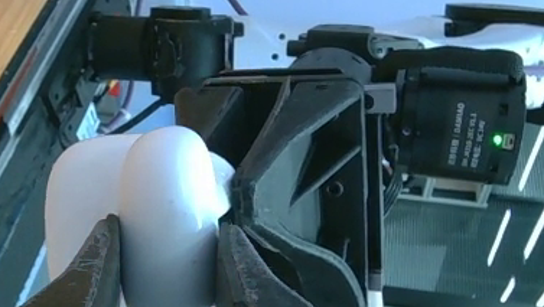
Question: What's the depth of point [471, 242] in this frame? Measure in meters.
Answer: 4.523 m

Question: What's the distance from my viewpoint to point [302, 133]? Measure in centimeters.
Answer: 18.9 cm

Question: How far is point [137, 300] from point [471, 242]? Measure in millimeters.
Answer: 4633 mm

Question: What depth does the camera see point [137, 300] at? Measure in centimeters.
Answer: 13.6 cm

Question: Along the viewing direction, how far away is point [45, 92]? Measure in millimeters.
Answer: 518 mm

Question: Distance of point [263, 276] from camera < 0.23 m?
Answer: yes

